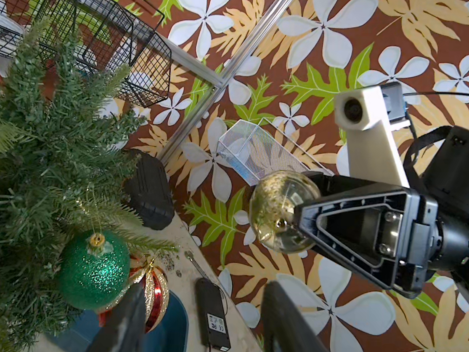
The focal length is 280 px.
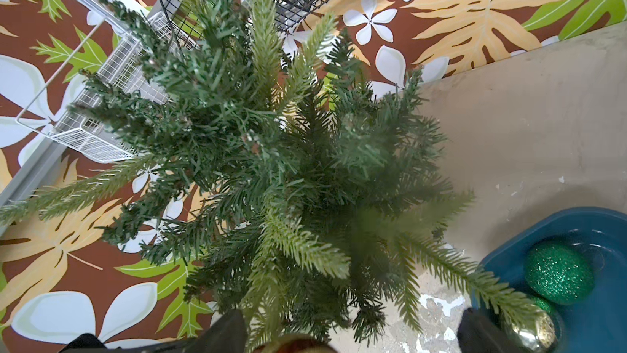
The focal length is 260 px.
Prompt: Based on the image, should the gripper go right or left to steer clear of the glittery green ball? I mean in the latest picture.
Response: left

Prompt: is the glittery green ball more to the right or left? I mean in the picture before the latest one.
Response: left

